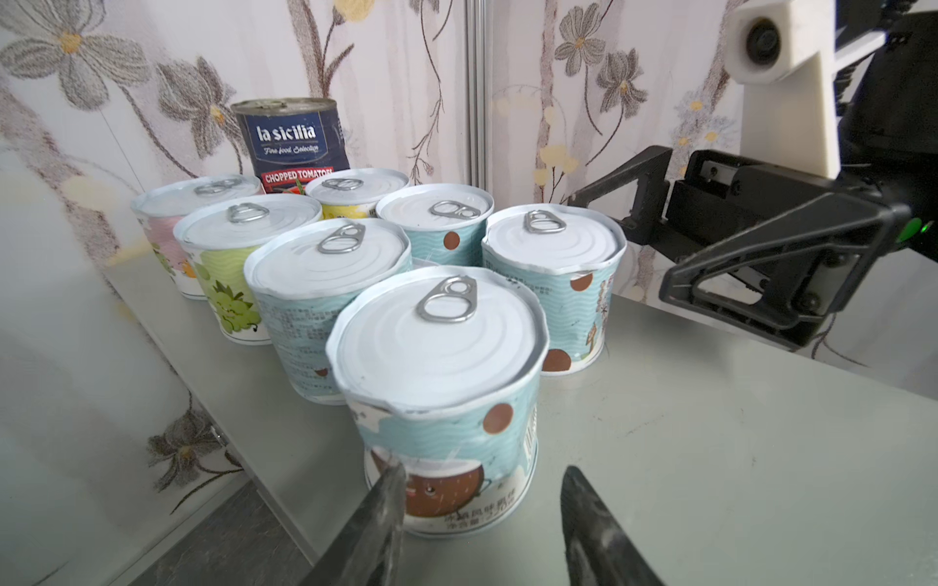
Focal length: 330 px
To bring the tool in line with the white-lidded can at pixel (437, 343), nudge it left.
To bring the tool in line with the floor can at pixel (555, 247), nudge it right.
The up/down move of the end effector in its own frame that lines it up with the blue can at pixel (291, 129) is 3.1 inches up.
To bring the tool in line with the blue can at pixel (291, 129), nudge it left.
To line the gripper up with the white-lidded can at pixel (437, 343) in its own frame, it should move 0.5 inches left and 1.0 inches up.
